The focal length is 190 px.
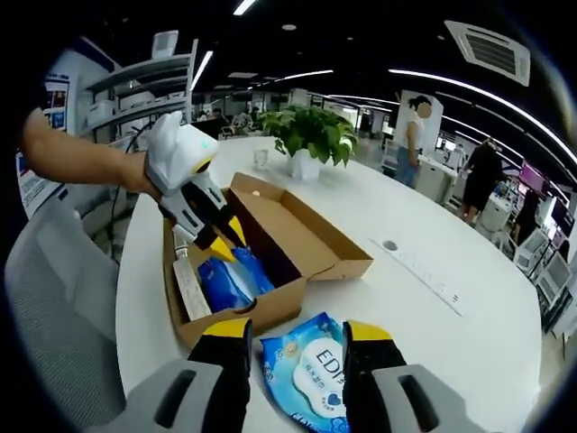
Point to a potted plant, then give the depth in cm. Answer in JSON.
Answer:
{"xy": [311, 135], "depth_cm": 59.1}

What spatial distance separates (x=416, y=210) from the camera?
0.643m

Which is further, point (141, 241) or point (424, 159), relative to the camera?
point (424, 159)

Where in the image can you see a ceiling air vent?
(494,47)

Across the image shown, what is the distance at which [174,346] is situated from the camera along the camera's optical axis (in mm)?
190

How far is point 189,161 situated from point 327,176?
715 millimetres

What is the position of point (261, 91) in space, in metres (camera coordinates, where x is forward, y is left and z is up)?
(5.118, 1.168, 4.754)

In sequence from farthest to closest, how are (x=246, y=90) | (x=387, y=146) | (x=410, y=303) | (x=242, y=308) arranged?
(x=246, y=90) > (x=387, y=146) > (x=410, y=303) > (x=242, y=308)

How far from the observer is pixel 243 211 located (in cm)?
34.3

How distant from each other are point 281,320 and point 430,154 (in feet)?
18.656

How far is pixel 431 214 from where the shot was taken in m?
0.642

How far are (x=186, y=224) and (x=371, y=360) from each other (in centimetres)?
22.5

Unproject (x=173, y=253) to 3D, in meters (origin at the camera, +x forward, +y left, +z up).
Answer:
(0.287, 0.218, -0.039)

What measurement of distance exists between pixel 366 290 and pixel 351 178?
639 millimetres

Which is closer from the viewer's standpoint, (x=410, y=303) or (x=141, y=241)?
(x=410, y=303)

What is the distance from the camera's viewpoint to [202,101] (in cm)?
463.4

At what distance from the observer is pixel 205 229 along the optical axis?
222 millimetres

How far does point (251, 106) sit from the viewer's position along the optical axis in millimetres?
5274

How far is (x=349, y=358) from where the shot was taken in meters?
0.068
